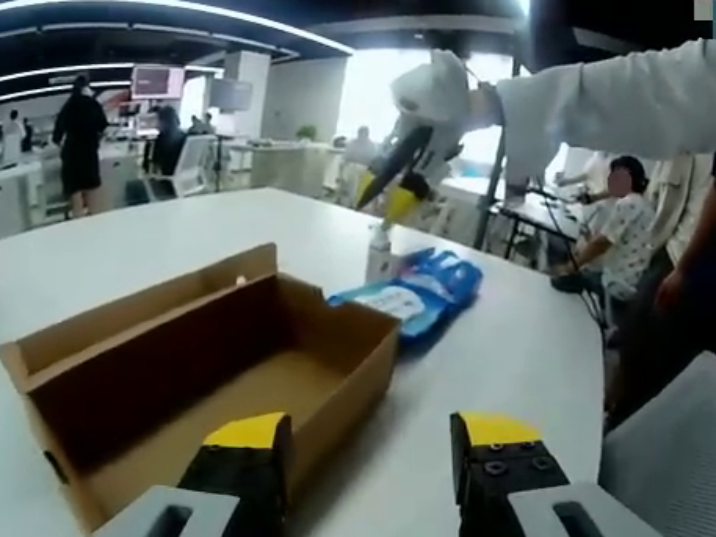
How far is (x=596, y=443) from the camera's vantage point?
0.254 meters

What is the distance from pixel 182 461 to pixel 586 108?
53.5cm

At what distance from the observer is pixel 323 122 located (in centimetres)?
556.3

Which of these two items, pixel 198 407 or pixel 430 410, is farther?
pixel 430 410

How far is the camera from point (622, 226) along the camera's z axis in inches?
53.86

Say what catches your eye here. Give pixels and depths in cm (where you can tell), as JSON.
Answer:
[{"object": "white sleeve", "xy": [644, 69]}, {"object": "small white bottle", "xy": [378, 255], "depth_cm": 49.9}]

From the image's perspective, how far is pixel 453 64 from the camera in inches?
11.48

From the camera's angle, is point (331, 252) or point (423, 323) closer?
point (423, 323)

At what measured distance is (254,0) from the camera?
126.76 inches

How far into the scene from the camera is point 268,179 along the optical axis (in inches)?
171.02

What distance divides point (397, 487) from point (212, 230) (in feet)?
2.205

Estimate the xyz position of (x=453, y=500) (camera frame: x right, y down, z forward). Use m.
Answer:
(0.075, 0.187, 0.211)

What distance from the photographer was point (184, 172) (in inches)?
94.68

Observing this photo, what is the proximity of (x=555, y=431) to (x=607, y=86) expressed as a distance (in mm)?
392

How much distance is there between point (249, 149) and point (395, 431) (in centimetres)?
389.0

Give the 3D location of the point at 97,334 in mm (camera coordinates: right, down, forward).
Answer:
(-306, 76, 293)

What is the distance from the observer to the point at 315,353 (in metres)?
0.360
